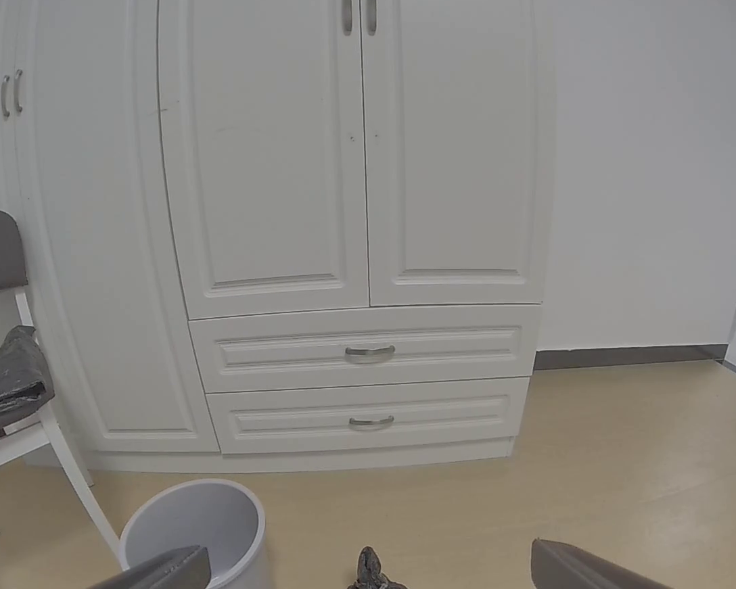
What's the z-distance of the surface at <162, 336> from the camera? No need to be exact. 73 cm
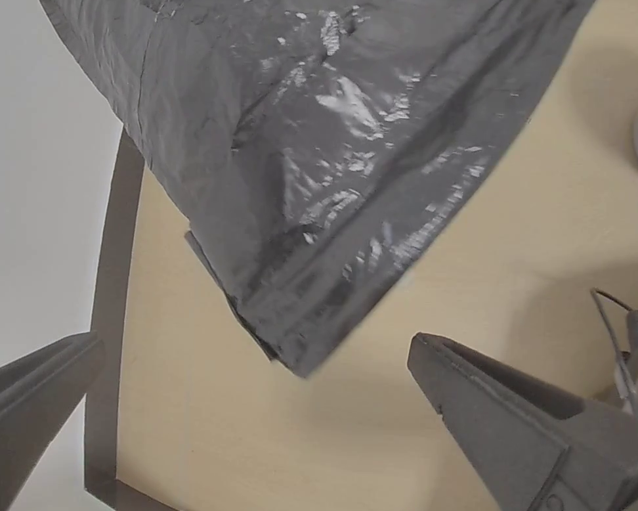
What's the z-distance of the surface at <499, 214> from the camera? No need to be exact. 52 cm
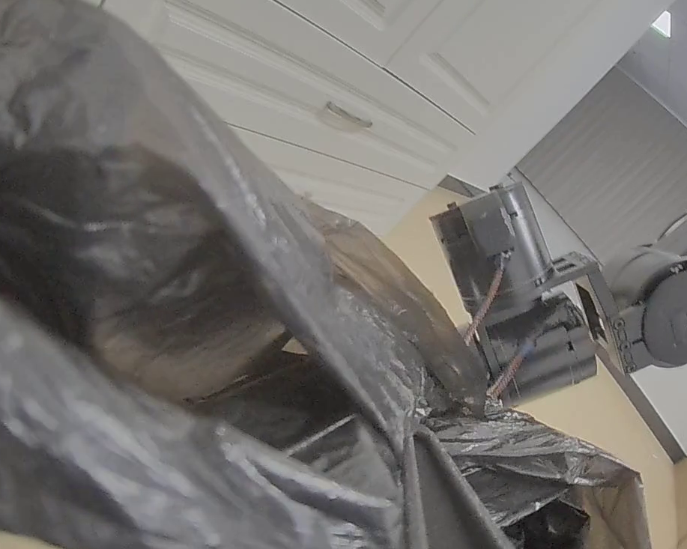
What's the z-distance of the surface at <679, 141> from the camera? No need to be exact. 432 cm
